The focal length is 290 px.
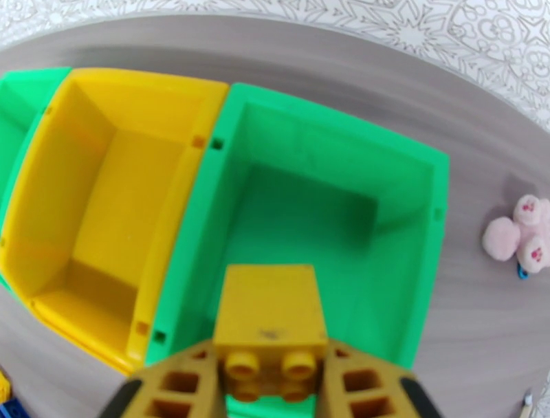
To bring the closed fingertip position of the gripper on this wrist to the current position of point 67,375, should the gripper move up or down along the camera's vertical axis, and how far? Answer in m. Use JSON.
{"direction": "down", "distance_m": 0.099}

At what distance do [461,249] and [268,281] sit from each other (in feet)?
0.626

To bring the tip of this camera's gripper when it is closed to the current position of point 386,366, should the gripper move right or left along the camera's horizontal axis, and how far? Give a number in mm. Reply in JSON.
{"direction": "right", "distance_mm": 30}

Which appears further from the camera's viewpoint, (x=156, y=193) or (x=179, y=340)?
(x=156, y=193)

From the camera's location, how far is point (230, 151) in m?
0.130

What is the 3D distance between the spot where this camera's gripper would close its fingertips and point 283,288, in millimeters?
24

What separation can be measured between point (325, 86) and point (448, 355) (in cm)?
25.3

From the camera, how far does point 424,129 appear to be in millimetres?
219

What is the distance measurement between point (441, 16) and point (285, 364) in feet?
1.032

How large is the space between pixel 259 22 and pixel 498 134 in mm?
281

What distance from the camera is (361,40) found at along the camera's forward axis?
0.238 m

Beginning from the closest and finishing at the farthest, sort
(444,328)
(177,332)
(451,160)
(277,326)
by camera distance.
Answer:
(277,326) → (177,332) → (444,328) → (451,160)

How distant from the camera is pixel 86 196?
0.191 m

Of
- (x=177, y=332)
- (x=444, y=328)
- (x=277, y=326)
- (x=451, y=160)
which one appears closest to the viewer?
(x=277, y=326)

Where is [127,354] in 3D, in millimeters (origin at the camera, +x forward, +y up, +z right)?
(107, -66, -67)

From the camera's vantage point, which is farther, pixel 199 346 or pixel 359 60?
pixel 359 60

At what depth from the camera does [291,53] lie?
23.0 centimetres

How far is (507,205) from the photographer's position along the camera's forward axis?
0.208 meters

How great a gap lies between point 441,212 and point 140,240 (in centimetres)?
19.3

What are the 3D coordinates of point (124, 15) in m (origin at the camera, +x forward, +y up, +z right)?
(0.261, 0.255, -0.192)

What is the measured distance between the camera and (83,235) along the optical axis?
0.189 meters

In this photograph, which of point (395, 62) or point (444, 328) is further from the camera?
point (395, 62)

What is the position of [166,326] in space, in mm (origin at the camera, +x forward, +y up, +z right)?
(108, -48, -44)

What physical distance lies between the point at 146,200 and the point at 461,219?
256mm

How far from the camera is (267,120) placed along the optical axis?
142mm

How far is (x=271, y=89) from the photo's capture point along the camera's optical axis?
0.222 meters

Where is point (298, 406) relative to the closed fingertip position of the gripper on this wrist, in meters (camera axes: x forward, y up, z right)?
(0.046, -0.063, 0.013)
